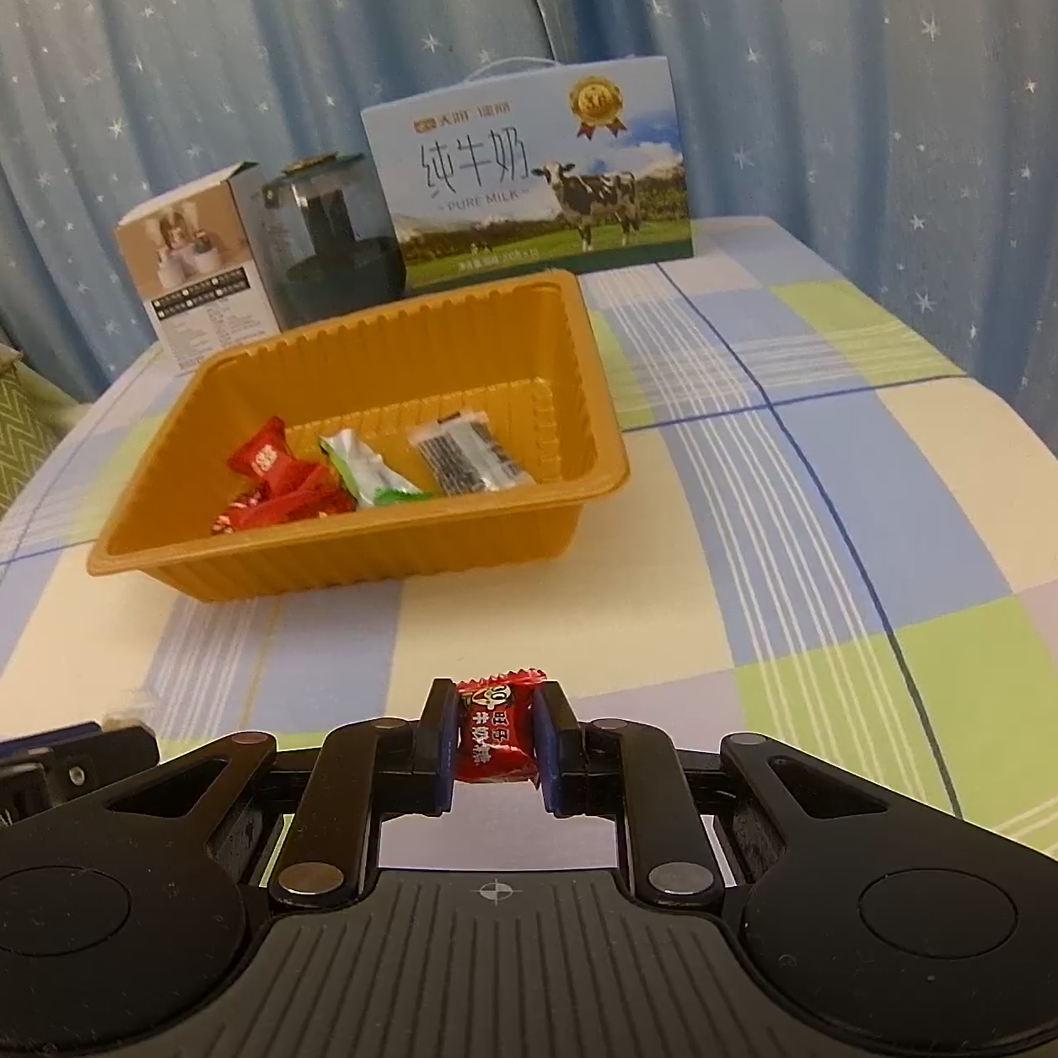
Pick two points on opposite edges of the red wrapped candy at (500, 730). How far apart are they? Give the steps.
Real size ≈ 2.3 cm
Edges: (499, 782), (503, 675)
Size in pixels = √((503 - 499)² + (782 - 675)²) = 107 px
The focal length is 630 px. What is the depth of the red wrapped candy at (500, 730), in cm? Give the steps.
Distance from the camera = focal length · real size / size in pixels = 630 · 2.3 / 107 = 13.5 cm
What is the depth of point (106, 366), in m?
1.159
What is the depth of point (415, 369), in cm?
41.8
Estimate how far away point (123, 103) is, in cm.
71.3
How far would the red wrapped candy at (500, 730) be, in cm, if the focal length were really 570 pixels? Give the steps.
Distance from the camera = focal length · real size / size in pixels = 570 · 2.3 / 107 = 12.3 cm
